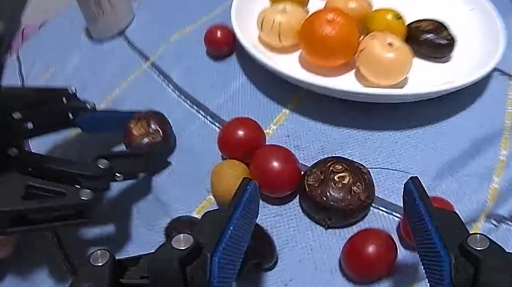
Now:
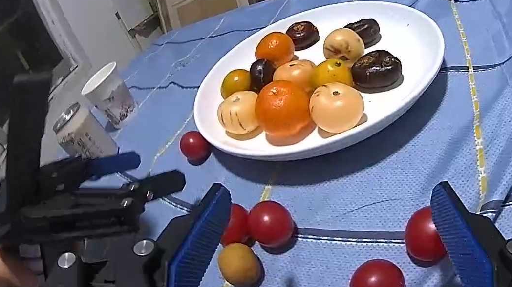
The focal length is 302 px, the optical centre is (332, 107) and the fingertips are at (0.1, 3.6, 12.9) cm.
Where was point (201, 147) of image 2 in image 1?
[226, 44]
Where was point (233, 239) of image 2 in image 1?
[236, 155]
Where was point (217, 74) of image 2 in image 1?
out of view
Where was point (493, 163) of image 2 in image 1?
[508, 179]
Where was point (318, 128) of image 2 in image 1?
[356, 71]
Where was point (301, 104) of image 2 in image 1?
[351, 41]
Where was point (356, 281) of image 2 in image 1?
[352, 245]
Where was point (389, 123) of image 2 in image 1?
[428, 97]
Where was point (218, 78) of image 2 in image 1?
out of view
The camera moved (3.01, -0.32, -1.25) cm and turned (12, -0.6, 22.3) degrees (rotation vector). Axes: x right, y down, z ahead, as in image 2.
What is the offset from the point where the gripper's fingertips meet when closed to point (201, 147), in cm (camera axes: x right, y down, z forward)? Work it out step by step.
Same point in image 1: (226, 44)
Lens distortion: too large to triangulate
Depth by eye ≈ 26.3 cm
Right of the camera ≈ -12.3 cm
Down from the camera ≈ 3.8 cm
From the fingertips = (right, down, depth) − fingertips = (-12.3, 3.8, 26.3) − (0.1, 3.6, 12.9) = (-12.4, 0.2, 13.4) cm
Between the fingers? no
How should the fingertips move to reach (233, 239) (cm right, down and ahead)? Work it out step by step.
Same point in image 1: (236, 155)
Lens distortion: too large to triangulate
Depth by eye ≈ 17.6 cm
Right of the camera ≈ -6.5 cm
Down from the camera ≈ 8.6 cm
From the fingertips = (right, down, depth) − fingertips = (-6.5, 8.6, 17.6) − (0.1, 3.6, 12.9) = (-6.6, 5.0, 4.7) cm
Between the fingers? no
